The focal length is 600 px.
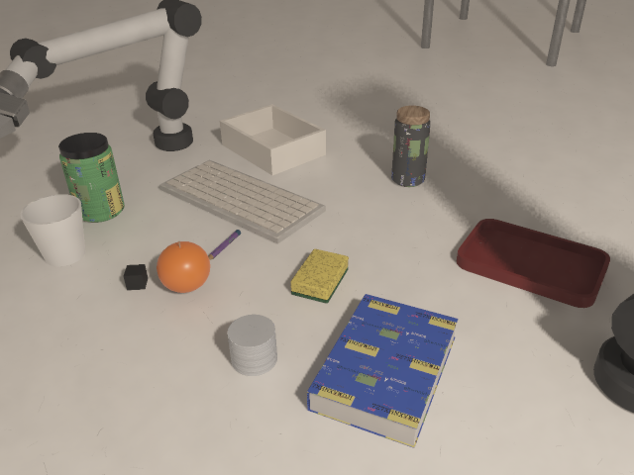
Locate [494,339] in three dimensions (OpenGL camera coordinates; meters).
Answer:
(0.237, -0.137, -0.796)

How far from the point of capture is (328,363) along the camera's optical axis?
2.360 ft

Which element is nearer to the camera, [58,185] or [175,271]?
[175,271]

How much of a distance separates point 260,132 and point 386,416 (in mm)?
843

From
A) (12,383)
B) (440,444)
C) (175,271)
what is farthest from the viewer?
(175,271)

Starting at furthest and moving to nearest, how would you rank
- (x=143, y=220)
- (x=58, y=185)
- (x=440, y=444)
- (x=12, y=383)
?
(x=58, y=185) → (x=143, y=220) → (x=12, y=383) → (x=440, y=444)

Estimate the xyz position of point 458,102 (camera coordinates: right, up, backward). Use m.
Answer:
(0.352, 0.337, -1.485)

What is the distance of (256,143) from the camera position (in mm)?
1188

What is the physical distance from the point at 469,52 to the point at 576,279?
3.645 feet

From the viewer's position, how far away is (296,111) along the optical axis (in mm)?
1455

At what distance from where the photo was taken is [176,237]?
1.010 metres

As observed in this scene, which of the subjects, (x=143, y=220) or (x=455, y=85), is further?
(x=455, y=85)

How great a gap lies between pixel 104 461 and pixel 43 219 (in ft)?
1.515

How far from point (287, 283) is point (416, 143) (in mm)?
374

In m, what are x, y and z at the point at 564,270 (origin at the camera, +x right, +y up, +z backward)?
(0.378, -0.051, -0.912)

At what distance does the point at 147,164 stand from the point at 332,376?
0.718m

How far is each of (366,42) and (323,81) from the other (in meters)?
0.386

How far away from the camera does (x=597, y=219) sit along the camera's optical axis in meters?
1.035

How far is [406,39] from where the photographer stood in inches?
76.36

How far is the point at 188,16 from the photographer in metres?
1.173

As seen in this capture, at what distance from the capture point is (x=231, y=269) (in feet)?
3.059

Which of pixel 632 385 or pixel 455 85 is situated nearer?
pixel 632 385

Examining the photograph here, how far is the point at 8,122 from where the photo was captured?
1057 mm
